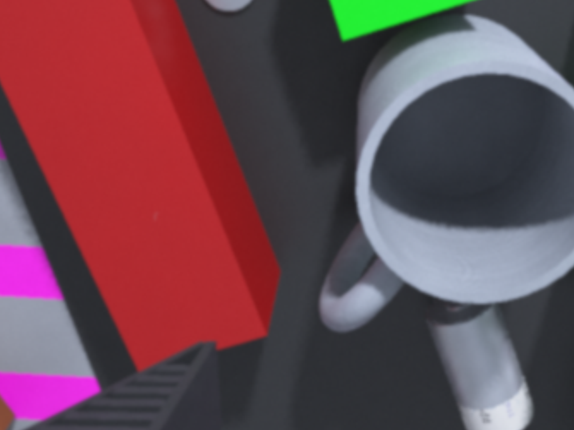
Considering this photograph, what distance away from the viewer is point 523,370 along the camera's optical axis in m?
0.313

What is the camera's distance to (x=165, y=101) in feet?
0.781

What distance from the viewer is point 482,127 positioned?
27.6 centimetres

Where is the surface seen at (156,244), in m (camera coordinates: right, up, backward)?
(-0.039, -0.009, -0.255)

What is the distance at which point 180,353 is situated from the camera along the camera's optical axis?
0.431 feet

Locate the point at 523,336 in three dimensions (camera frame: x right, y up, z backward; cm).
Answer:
(8.9, -4.6, -30.8)

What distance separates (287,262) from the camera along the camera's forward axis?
30.5 centimetres

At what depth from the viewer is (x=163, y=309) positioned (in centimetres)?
26.2

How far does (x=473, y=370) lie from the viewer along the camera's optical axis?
286 mm

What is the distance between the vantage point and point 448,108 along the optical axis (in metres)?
0.275
